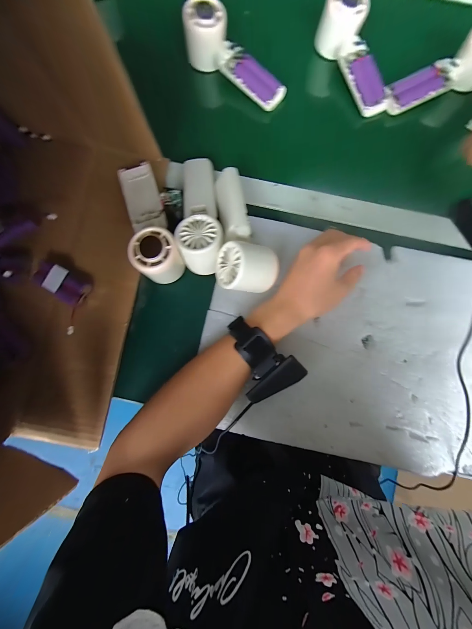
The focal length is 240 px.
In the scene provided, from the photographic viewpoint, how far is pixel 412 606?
0.550ft

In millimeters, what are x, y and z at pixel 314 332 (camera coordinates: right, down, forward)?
(104, 24, 317)

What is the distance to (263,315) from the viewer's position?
26.9 cm

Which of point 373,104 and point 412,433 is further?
point 373,104

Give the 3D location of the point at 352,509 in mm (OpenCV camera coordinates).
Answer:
(115, 193, 237)

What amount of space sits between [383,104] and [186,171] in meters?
0.314

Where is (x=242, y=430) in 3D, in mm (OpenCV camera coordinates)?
(8, 145, 300)

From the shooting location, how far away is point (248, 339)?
0.257 metres

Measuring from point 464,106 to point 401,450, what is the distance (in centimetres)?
53.5

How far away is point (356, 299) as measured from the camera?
1.044 feet

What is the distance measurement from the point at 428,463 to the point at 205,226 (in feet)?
1.279

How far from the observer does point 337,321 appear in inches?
12.41

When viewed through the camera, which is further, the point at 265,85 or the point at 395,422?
the point at 265,85

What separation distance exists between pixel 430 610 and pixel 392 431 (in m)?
0.154

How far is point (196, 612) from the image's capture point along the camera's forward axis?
18.2 cm

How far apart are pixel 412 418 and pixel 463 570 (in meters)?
0.155

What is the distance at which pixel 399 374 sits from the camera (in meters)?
0.305

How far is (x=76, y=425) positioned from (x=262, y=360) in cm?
24.3

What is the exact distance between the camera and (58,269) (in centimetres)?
29.5

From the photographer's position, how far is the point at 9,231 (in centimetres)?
30.1

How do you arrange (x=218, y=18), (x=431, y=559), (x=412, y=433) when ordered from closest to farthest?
1. (x=431, y=559)
2. (x=412, y=433)
3. (x=218, y=18)

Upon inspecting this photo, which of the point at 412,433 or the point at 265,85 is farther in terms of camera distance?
the point at 265,85

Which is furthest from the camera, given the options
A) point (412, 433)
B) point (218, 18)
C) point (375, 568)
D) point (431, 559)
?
point (218, 18)
